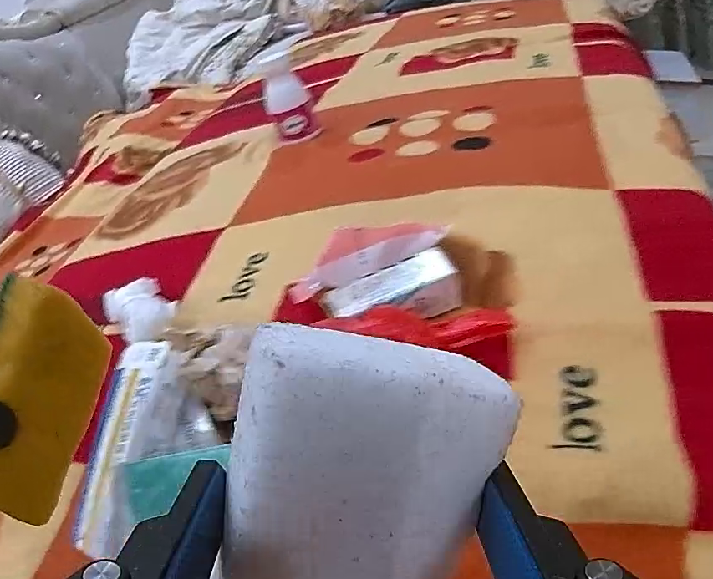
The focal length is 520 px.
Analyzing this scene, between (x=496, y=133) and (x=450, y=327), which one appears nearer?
(x=450, y=327)

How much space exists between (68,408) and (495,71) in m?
0.595

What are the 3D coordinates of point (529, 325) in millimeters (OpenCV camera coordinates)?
(96, 19, 274)

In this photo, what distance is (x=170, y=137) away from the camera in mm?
1003

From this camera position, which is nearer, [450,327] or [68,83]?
[450,327]

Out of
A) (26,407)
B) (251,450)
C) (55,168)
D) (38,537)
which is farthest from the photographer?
(55,168)

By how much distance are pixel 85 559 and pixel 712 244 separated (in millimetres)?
428

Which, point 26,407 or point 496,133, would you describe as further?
point 496,133

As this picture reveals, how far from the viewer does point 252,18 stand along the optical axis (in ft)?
5.471

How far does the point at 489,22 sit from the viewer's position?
2.615 ft

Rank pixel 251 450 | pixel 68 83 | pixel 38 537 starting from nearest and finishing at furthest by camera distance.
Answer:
1. pixel 251 450
2. pixel 38 537
3. pixel 68 83

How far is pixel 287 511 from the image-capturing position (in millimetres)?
90

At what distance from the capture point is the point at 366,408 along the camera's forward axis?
0.091 m

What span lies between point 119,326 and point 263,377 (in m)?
0.366

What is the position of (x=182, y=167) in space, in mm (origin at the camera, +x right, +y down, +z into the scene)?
(-224, -162, 634)

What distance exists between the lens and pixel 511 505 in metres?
0.090

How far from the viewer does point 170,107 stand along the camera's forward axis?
1.148 meters

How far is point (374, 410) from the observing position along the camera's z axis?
0.300 ft

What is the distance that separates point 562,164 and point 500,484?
35.0cm

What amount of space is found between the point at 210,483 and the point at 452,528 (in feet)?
0.171

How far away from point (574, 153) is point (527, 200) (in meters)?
0.082

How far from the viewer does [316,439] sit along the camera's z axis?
8.9 cm

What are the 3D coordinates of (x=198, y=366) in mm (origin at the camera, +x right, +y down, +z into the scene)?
(-78, 37, 245)
